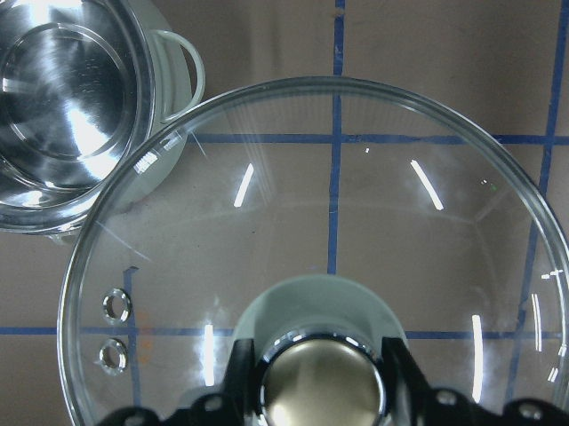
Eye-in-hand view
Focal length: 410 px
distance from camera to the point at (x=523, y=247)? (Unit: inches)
17.9 inches.

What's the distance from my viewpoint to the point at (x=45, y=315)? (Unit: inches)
19.8 inches.

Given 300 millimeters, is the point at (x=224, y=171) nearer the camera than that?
No.

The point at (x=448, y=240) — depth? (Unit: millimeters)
466 millimeters.

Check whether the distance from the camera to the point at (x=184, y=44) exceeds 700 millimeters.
No.

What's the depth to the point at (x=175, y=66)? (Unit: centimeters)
34.9 centimeters.

